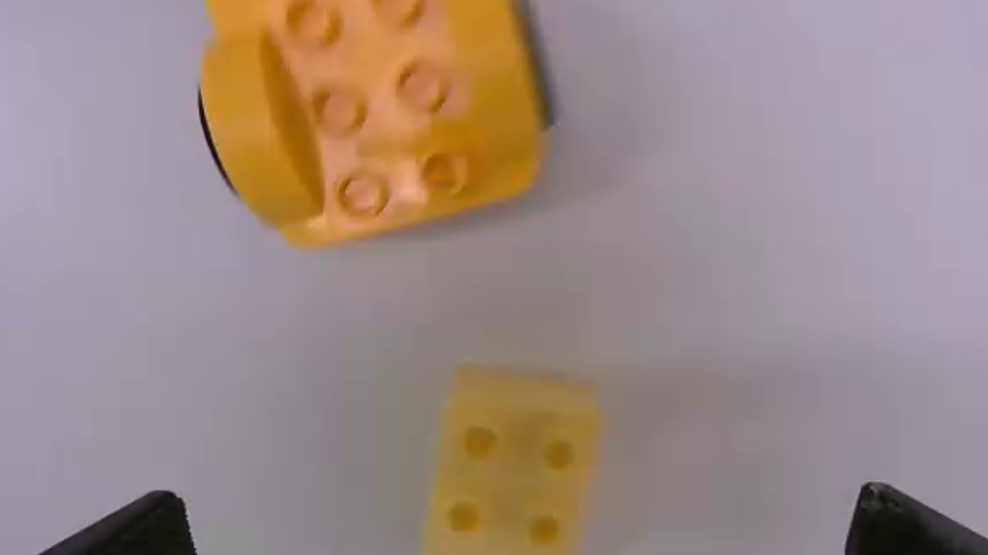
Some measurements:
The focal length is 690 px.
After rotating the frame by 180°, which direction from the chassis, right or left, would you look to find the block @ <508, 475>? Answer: left
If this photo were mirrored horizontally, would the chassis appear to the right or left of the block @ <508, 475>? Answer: right
